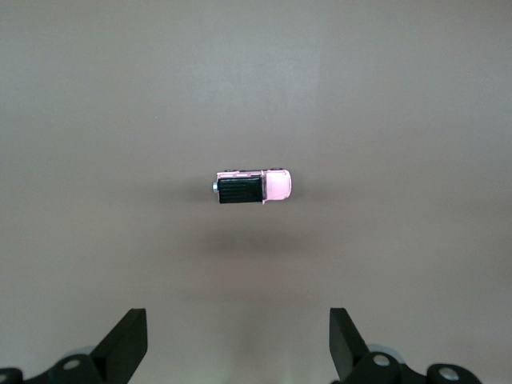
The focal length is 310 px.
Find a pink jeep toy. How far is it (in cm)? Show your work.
Position in the image: (235, 186)
Edge pixels: (213, 187), (291, 185)
Size in pixels = √((291 - 213)² + (187 - 185)²) = 78 px
True size ≈ 13.2 cm
Distance from the camera = focal length × true size / size in pixels = 310 × 13.2 / 78 = 52.5 cm
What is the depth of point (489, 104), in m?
0.521
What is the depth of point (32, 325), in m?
0.614
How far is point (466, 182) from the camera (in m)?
0.551
